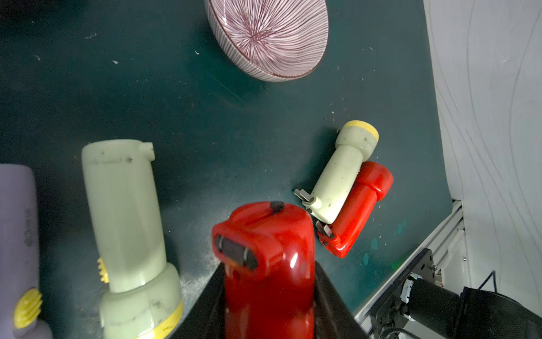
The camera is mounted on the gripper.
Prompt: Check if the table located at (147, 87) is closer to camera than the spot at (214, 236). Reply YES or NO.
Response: NO.

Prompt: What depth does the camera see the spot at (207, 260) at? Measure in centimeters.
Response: 17.3 cm from the camera.

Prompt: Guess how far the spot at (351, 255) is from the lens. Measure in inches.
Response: 10.7 in or so.

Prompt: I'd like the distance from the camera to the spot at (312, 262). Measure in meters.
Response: It's about 0.076 m away.

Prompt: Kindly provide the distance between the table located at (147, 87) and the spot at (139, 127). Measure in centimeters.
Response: Somewhere around 3.1 cm.

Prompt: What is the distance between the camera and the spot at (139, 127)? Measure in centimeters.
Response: It's about 14.9 cm away.

